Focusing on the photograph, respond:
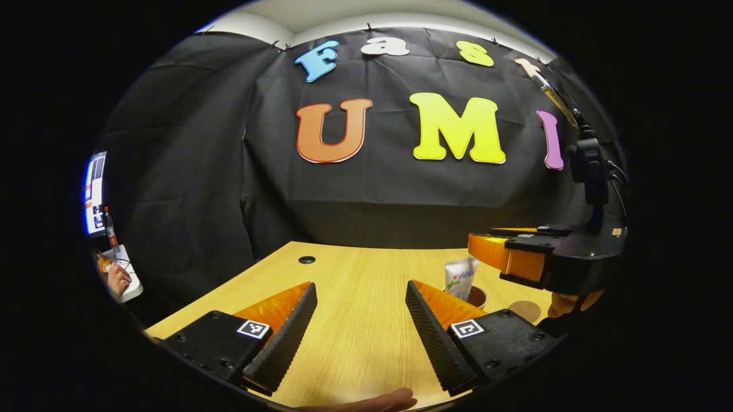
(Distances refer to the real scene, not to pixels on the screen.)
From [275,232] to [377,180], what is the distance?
43.8 centimetres

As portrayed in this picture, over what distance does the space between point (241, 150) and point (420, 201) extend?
68.9 centimetres

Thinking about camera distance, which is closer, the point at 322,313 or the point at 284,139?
the point at 322,313

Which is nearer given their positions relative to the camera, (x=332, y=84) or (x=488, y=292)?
(x=488, y=292)

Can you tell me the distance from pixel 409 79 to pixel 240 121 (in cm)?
68.7

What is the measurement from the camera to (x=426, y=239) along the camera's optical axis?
1.851 feet

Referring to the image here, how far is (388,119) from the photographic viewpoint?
549 mm

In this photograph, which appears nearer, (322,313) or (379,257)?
(322,313)

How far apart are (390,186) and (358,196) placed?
105 millimetres

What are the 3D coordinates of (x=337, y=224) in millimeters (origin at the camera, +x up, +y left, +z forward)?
(-50, 91, 596)

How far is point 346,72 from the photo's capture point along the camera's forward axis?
540 millimetres

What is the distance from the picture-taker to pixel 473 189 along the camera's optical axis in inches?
20.18

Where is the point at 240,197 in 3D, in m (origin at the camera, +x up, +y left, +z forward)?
(0.055, 0.470, 0.576)

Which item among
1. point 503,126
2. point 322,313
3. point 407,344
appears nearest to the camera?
point 407,344

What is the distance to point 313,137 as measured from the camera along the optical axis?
57.4cm

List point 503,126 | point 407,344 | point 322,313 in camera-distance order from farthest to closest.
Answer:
point 503,126 → point 322,313 → point 407,344

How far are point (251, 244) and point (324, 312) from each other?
1.696 ft

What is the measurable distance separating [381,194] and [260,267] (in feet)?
1.416

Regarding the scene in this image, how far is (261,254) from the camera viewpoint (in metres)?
0.642

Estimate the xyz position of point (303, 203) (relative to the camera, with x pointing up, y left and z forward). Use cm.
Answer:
(2.5, 20.5, 59.3)

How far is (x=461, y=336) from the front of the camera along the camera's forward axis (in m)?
0.056

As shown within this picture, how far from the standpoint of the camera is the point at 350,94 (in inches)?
21.76

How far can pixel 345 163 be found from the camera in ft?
1.881
